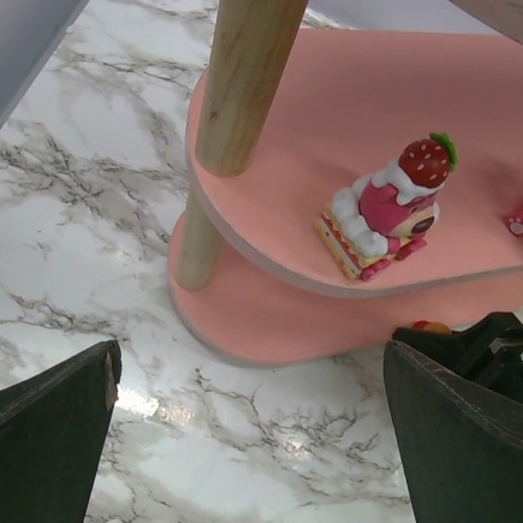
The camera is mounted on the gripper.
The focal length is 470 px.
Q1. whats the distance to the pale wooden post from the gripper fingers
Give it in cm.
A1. roughly 11.2 cm

